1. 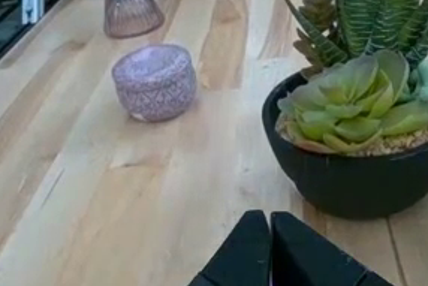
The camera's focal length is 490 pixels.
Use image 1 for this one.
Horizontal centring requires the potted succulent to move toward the left.
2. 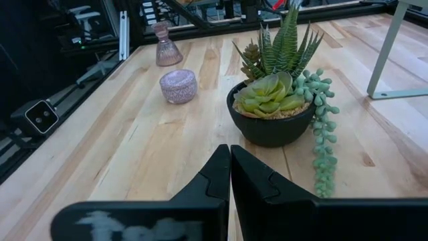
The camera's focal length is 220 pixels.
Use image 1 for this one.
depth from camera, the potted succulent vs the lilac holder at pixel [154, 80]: closer
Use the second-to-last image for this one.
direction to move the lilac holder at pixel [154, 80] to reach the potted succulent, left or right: right
